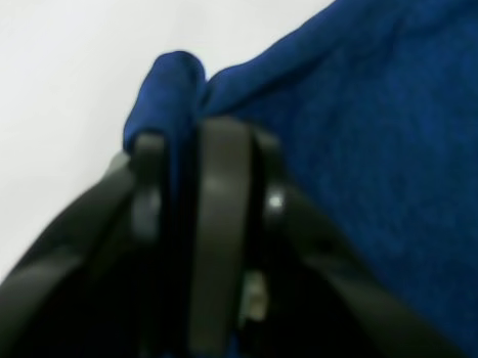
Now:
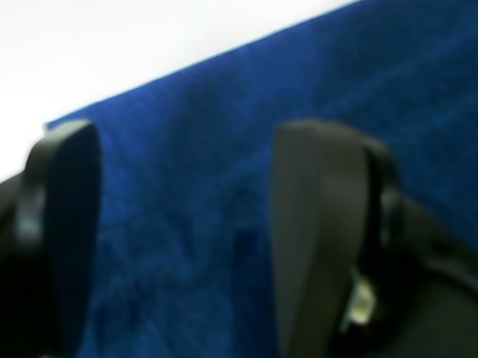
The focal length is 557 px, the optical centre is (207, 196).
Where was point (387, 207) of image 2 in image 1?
on the gripper
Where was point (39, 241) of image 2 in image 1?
on the gripper
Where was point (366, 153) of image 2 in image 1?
on the gripper
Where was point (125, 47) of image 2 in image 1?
out of view
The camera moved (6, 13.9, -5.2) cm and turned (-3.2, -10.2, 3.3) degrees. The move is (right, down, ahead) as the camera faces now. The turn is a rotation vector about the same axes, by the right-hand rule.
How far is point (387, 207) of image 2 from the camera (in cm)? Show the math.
Same point in image 1: it moves with the camera, so can't triangulate
Depth by eye ≈ 8.3 cm
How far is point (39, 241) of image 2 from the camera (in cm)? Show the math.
Same point in image 1: it moves with the camera, so can't triangulate
Depth by eye ≈ 8.3 cm
